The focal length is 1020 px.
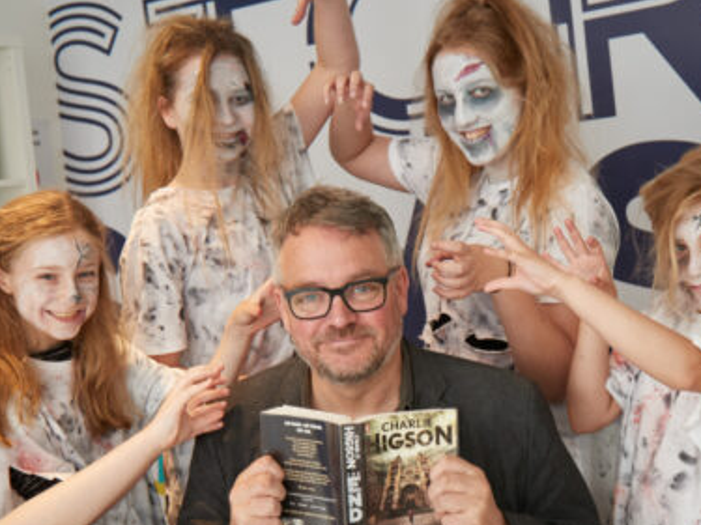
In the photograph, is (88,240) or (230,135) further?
(230,135)

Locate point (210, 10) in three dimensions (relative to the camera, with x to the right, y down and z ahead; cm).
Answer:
(-59, -106, 439)

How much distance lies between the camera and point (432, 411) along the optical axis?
1.84m

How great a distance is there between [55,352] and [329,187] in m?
0.73

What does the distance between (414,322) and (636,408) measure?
176cm

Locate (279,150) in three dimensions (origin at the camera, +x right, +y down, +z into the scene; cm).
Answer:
(-21, -33, 302)

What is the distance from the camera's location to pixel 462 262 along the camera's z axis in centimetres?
242

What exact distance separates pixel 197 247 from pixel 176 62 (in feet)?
1.71

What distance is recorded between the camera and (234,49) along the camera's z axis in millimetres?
2919

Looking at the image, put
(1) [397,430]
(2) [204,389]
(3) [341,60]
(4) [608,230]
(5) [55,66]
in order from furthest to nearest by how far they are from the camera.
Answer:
(5) [55,66]
(3) [341,60]
(4) [608,230]
(2) [204,389]
(1) [397,430]

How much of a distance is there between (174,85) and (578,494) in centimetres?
156

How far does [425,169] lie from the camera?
3096 mm

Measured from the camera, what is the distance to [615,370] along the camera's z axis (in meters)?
2.41

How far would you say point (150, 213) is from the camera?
2796 millimetres

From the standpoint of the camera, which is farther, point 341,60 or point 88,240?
point 341,60

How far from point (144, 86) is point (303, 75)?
4.46 feet

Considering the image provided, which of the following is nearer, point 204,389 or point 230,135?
point 204,389

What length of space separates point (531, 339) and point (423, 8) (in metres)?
1.79

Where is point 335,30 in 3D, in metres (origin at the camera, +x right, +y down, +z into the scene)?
(-0.04, -0.70, 3.14)

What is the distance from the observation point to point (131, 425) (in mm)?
2397

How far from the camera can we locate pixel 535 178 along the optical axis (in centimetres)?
266

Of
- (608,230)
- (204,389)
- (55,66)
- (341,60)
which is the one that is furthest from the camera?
(55,66)

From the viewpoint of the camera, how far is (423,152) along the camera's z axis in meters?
3.12
